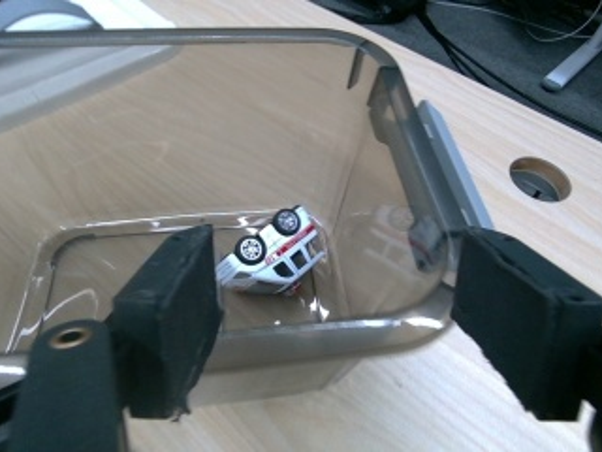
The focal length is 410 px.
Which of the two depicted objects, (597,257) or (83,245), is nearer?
(83,245)

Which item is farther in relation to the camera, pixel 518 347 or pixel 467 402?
pixel 467 402

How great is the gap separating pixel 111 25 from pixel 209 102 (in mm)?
270

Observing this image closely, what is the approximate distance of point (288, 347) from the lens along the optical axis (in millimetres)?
111

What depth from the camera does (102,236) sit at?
0.911ft

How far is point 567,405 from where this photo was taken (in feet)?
0.235

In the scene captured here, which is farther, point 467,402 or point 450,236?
point 467,402

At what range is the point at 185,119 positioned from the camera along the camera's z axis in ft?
0.779

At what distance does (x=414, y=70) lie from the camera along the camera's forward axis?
416 millimetres

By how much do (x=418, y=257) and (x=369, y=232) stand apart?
6.1 cm

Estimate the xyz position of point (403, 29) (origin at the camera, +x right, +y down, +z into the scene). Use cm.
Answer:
(41.2, -79.0, 163.5)

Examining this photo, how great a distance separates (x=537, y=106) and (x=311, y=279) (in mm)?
1473

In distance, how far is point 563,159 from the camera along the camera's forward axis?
0.351m

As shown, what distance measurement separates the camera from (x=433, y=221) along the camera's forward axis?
14.4 centimetres

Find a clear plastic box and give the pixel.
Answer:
(183, 36)

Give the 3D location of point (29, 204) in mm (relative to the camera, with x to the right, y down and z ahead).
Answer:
(-173, -14, 258)

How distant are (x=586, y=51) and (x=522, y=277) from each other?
1.940 metres

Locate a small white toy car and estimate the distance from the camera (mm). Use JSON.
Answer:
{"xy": [275, 255], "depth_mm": 230}

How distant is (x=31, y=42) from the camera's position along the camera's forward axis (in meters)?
0.192
